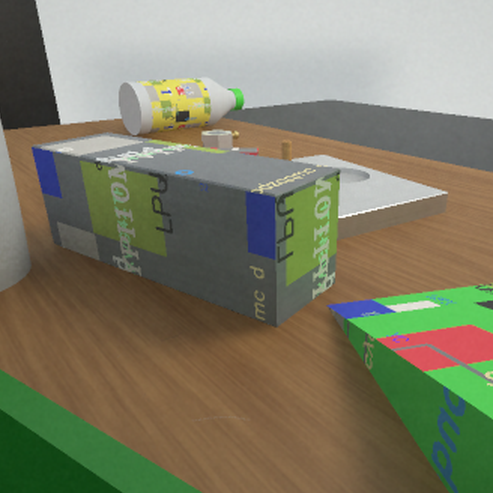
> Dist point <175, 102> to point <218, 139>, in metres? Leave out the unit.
0.13
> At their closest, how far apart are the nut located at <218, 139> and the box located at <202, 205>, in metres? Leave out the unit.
0.23
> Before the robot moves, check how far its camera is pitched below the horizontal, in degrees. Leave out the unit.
23
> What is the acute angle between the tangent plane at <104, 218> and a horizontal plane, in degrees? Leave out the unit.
90
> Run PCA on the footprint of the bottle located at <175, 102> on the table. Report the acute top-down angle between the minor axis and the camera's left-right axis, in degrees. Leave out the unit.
54
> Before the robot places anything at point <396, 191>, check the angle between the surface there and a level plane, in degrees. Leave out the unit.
0
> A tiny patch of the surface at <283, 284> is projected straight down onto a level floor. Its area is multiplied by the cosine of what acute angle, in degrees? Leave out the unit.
90
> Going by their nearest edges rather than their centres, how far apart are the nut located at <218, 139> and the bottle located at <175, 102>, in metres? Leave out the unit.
0.09
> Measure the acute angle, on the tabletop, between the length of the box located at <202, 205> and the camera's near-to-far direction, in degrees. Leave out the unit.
50
